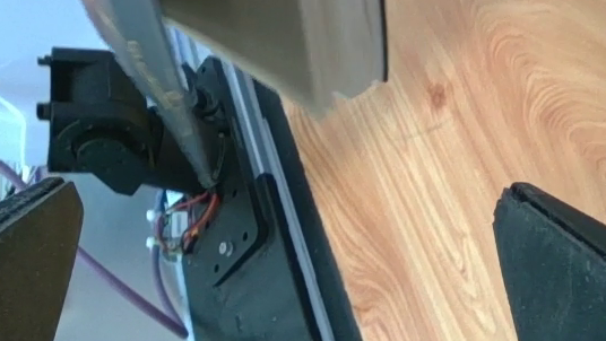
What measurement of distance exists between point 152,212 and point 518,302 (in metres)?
0.539

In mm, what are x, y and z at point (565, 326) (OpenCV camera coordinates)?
(40, 24, 114)

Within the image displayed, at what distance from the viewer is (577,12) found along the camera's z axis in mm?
353

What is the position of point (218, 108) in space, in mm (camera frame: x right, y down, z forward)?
(-71, -52, 608)

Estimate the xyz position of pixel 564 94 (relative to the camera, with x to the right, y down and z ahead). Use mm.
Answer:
(125, -37, 350)

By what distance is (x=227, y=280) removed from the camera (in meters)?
0.539

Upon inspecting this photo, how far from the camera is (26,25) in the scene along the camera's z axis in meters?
0.809

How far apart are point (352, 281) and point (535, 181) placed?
0.135 meters

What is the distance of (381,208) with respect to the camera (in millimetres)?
434

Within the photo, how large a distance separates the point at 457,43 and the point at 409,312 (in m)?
0.152

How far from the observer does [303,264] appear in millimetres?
484

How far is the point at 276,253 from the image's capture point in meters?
0.501

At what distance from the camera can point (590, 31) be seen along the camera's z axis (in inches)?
13.57

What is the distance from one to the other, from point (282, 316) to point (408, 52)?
0.619 feet

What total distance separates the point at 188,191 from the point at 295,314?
14.3 centimetres

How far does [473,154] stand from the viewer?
38.8 centimetres

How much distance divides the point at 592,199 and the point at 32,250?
265 mm

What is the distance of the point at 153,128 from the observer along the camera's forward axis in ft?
1.732
